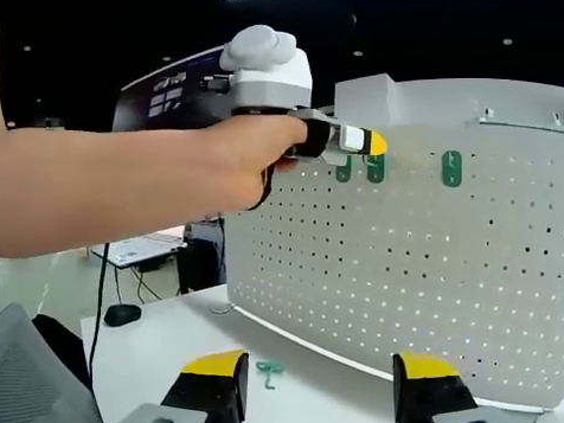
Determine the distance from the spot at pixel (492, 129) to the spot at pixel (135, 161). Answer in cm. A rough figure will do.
Around 34 cm.

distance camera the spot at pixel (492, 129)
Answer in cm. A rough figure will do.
20 cm, roughly.

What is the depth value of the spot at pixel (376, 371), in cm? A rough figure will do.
I'd say 31 cm.

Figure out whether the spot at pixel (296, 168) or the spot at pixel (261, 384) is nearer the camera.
The nearer one is the spot at pixel (261, 384).

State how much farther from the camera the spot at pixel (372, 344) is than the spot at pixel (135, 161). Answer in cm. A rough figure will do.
20 cm more distance.

